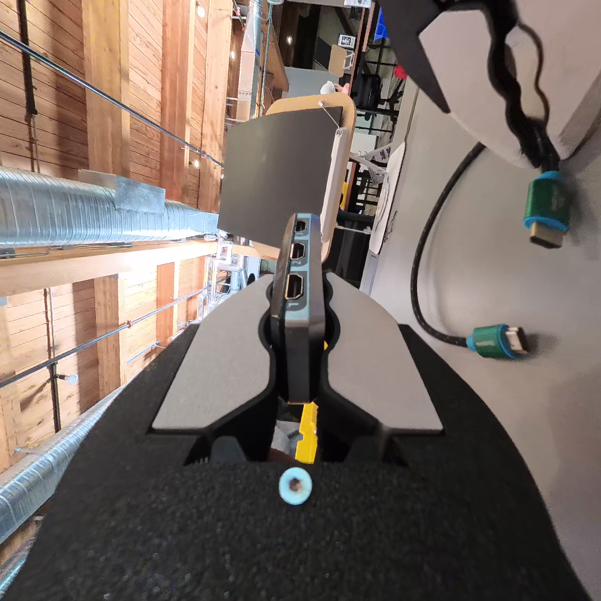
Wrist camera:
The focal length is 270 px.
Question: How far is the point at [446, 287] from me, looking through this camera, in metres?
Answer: 0.250 m

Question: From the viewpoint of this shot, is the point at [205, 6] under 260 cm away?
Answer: No

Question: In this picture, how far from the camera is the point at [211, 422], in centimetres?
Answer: 6.3 cm

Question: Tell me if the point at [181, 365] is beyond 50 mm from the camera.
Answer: Yes

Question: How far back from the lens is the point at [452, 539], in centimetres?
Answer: 4.3 cm

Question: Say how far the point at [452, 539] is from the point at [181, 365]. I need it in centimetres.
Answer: 7.1 cm

